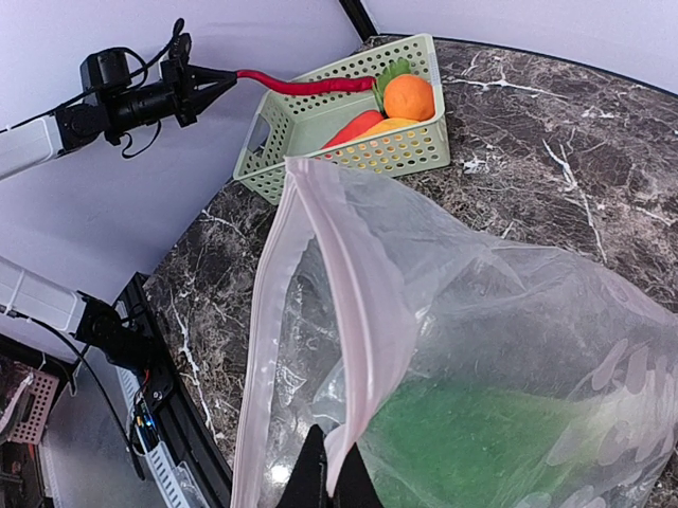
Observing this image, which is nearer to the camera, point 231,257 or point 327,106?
point 231,257

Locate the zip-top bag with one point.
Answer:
[487,307]

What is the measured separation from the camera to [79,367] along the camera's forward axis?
0.63 m

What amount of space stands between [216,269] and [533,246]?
0.44m

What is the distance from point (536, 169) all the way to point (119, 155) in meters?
0.64

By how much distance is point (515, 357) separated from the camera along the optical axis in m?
0.24

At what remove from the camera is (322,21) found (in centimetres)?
66.0

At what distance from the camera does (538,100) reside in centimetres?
39.5

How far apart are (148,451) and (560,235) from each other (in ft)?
1.94

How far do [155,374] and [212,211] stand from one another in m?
0.30

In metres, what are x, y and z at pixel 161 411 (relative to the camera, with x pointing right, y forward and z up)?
(-0.243, 0.456, -0.227)

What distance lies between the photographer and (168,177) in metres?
0.62

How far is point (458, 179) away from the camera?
40.2cm

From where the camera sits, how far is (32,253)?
507mm

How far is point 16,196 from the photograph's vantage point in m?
0.45

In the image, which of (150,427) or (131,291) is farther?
(131,291)

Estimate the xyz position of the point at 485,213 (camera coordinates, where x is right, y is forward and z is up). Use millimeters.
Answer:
(168, 364, 45)
